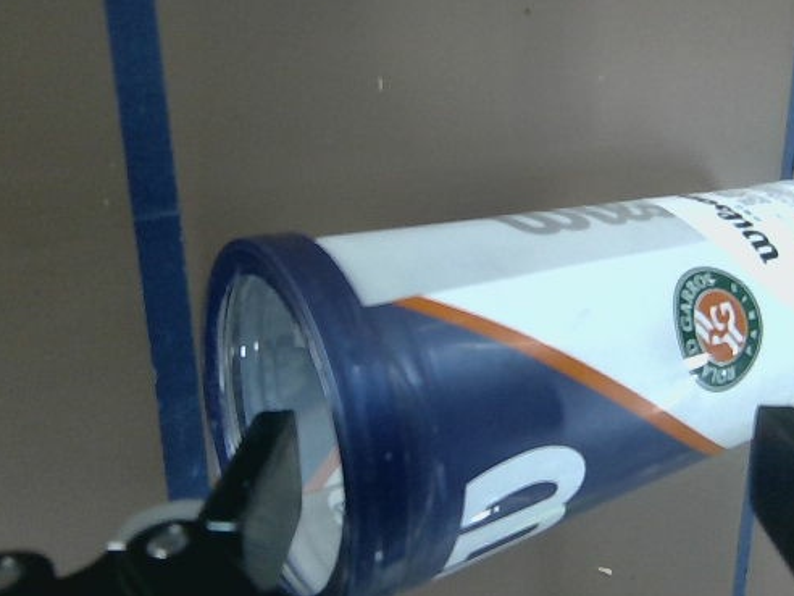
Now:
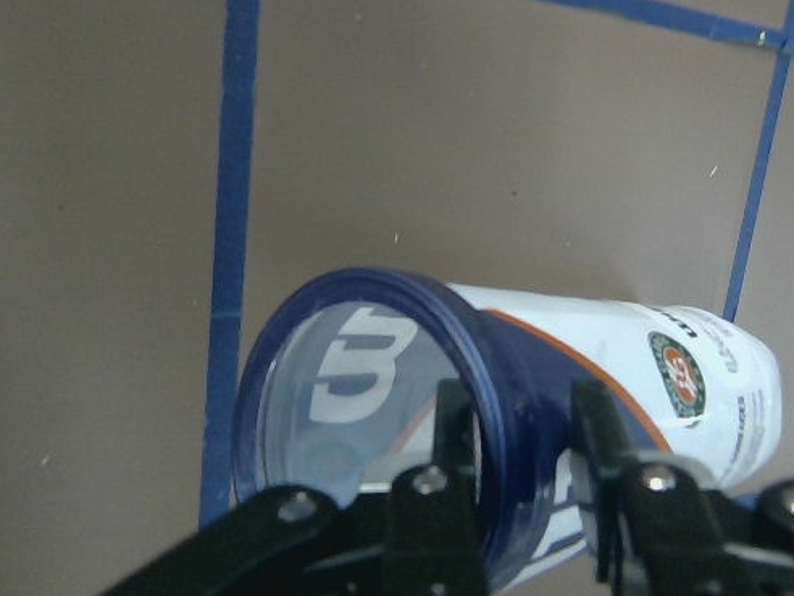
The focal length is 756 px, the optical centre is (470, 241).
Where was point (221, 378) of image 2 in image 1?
[167, 308]
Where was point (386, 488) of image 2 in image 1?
on the gripper
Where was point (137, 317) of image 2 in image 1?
[21, 233]
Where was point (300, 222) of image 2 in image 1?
[241, 69]
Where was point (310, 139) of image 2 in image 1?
out of view
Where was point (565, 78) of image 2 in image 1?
out of view
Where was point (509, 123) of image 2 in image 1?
out of view
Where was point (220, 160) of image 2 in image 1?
out of view
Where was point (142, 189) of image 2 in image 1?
out of view
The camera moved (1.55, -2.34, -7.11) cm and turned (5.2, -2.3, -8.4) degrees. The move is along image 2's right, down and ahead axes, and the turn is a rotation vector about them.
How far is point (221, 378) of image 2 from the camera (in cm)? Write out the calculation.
Match in image 1: (167, 308)
Lens distortion: small
Corrected for the turn = (167, 308) rotated by (-5.2, 2.3, 8.4) degrees = (187, 333)
Parallax in y = 333 - 378 = -45 px
Pixels from centre = 333 - 241 = 92 px
Depth = (focal length × move down - pixels from centre × move ahead) / parallax = (756 × (-2.34) - 92 × (-7.11)) / (-45) = (-1769.04 - (-654.12)) / (-45) = -1114.92 / (-45) = 24.8 cm
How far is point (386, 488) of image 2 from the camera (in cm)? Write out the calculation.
Match in image 1: it moves with the camera, so can't triangulate
Depth by eye ≈ 11.4 cm
